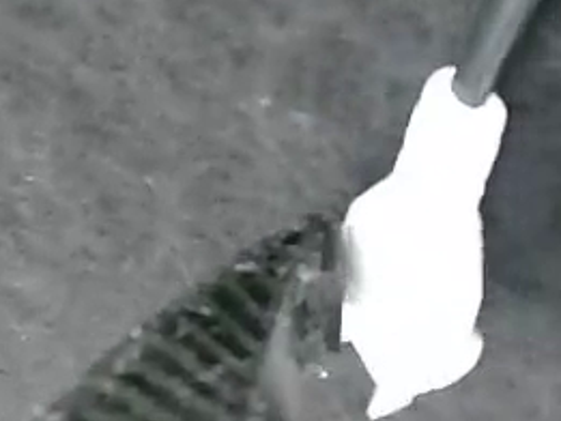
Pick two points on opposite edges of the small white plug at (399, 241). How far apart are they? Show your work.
Actual span ≈ 1.9 cm
Endpoints: (341, 235), (482, 250)
Apparent span = √((482 - 341)² + (250 - 235)²) = 142 px
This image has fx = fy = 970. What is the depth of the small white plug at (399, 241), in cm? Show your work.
Distance = focal length × actual span / apparent span = 970 × 1.9 / 142 = 13.0 cm
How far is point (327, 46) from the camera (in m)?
0.110
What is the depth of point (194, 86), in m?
0.121
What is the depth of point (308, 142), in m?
0.123
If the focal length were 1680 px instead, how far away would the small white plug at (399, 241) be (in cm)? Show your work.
Distance = focal length × actual span / apparent span = 1680 × 1.9 / 142 = 22.5 cm
